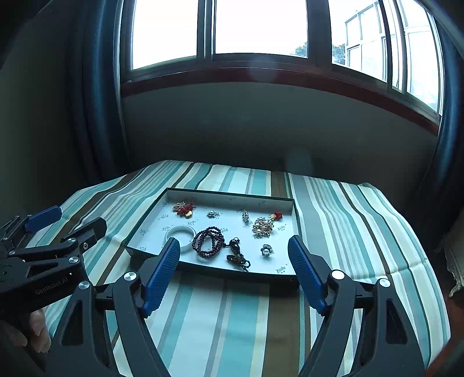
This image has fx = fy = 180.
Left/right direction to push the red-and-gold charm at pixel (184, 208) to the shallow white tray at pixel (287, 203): right.
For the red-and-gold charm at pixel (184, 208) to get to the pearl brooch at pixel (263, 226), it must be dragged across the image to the right.
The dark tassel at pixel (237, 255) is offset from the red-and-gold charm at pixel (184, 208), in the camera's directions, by 12.8 cm to the right, 7.8 cm down and 10.5 cm back.
